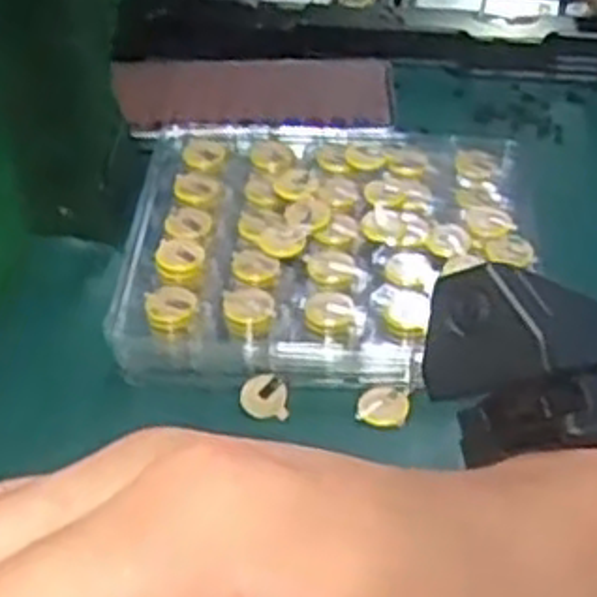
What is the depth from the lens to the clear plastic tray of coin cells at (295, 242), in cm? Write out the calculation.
Edges: (126, 240), (537, 264)
True span parallel to the image plane: about 17.8 cm
Apparent span = sqrt((537 - 126)^2 + (264 - 240)^2) = 412 px
Focal length: about 1100 px
Distance from the camera = focal length * true span / apparent span = 1100 * 17.8 / 412 = 47.5 cm
